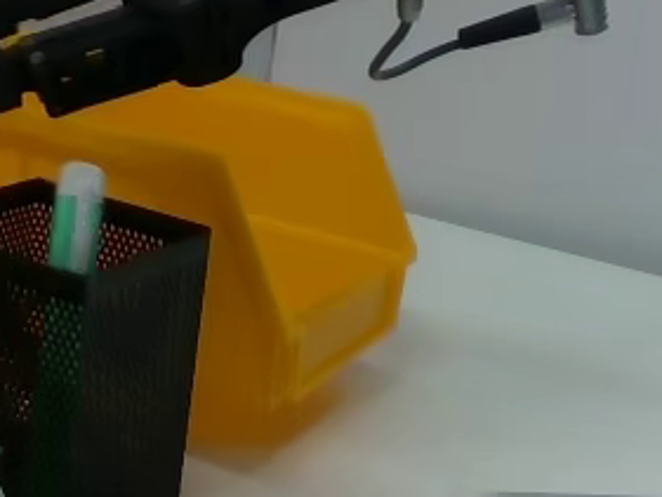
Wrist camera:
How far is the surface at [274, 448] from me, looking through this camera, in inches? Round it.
22 inches or so.
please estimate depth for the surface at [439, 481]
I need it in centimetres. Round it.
That's 56 centimetres.
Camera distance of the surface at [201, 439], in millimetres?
It's 562 millimetres away.
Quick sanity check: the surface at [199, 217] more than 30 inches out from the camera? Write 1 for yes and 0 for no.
0
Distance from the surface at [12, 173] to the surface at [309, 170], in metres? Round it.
It's about 0.14 metres.
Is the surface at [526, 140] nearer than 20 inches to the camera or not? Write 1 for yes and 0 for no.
0
